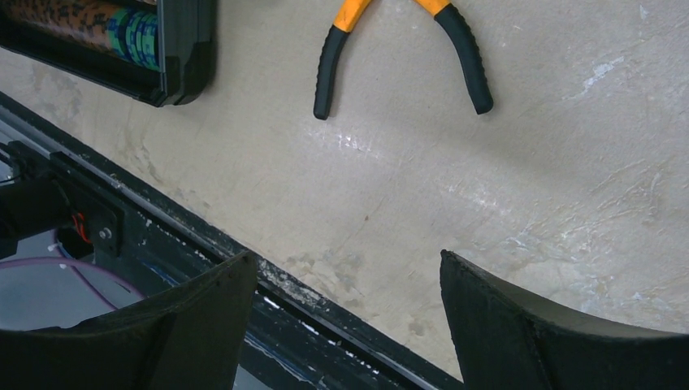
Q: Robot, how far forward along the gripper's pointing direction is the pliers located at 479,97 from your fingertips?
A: 8.9 cm
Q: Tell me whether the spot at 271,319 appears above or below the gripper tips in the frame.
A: below
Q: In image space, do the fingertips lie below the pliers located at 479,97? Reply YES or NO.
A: YES
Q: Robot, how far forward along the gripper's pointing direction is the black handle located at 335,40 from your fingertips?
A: 13.8 cm
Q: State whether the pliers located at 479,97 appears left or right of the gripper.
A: right
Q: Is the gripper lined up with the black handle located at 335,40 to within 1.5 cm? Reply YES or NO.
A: NO
